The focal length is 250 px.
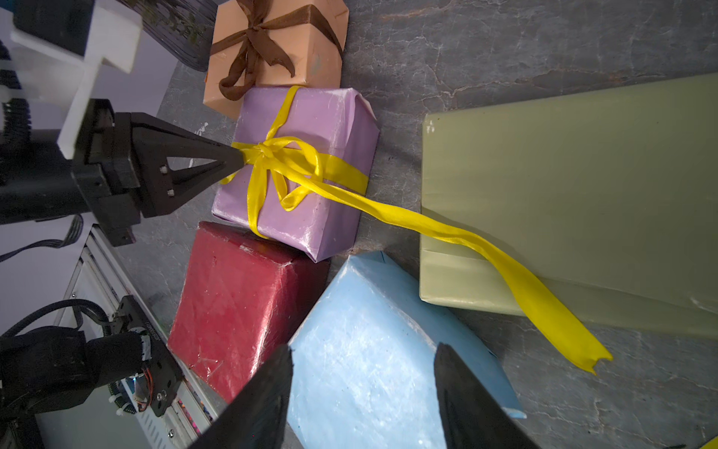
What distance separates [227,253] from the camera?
24.8 centimetres

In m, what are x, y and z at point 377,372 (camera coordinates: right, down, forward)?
(0.012, 0.097, 0.170)

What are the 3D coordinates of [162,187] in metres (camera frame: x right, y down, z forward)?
(-0.147, -0.021, 0.186)

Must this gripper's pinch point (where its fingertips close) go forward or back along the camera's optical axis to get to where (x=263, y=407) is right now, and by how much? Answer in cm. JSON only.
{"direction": "back", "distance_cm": 2.6}

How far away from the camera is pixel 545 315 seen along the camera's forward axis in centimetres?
14.1

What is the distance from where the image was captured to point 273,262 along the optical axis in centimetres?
22.4

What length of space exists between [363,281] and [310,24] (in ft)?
0.796

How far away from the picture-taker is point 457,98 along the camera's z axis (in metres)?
0.249

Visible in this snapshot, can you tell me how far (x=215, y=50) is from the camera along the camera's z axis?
321 mm

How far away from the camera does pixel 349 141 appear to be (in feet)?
0.711

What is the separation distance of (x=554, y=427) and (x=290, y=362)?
0.220m

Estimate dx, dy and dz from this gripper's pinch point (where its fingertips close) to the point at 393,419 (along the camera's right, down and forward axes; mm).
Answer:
(20, 70, 67)

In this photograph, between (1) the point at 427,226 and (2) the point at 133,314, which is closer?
(1) the point at 427,226

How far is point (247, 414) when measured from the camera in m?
0.063

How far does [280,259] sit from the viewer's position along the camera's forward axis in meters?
0.225

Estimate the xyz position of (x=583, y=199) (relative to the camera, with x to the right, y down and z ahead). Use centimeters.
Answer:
(13.0, -1.0, 14.7)

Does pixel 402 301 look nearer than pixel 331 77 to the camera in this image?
Yes

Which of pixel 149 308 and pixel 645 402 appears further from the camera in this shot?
pixel 149 308

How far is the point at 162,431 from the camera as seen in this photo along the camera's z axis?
1.219 ft

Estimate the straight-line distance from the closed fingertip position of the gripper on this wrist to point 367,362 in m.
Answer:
0.090

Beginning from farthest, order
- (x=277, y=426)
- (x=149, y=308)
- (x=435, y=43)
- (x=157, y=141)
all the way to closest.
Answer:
(x=149, y=308) → (x=435, y=43) → (x=157, y=141) → (x=277, y=426)

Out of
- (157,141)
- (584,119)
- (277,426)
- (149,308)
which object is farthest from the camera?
(149,308)

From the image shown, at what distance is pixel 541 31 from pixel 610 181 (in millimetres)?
160

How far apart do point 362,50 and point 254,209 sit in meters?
0.219

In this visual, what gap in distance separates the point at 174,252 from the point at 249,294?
0.899 feet

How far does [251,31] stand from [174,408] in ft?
1.593

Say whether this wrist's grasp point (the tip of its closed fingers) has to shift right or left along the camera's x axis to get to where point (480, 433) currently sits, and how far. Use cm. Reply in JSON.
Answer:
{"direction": "right", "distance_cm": 2.9}
